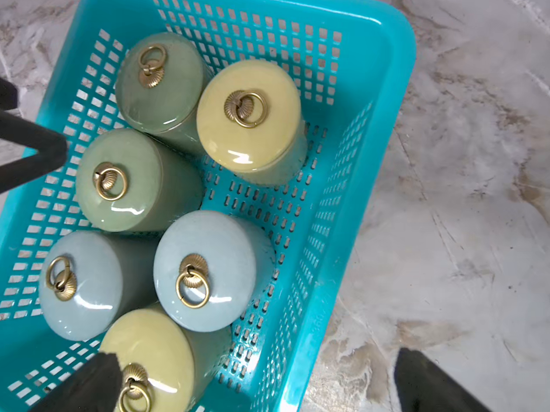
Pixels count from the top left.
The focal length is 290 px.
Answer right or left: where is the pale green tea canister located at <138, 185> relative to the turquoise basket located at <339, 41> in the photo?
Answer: left
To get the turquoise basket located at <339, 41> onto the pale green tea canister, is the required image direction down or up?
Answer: down
